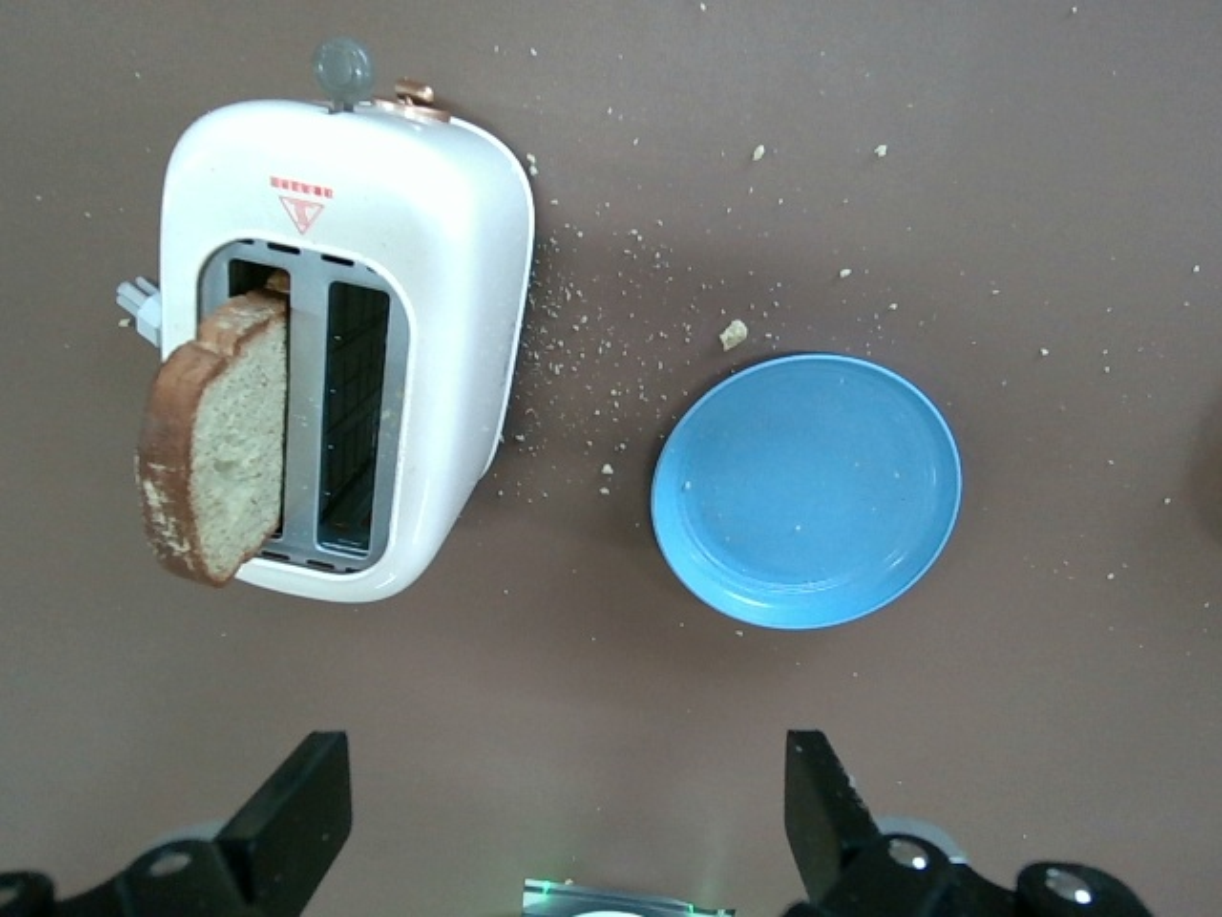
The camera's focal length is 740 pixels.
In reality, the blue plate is 20 centimeters wide.
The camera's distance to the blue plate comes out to 49 centimeters.
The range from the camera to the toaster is 28 centimeters.
